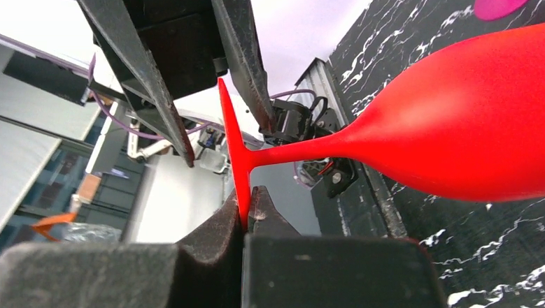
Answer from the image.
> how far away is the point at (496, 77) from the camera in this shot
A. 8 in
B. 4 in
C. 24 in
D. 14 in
B
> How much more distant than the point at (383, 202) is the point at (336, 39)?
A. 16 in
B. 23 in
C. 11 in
C
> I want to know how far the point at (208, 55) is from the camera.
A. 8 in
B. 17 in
A
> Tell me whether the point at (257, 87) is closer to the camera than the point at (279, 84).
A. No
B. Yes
B
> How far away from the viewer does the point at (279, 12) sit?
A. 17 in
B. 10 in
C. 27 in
C
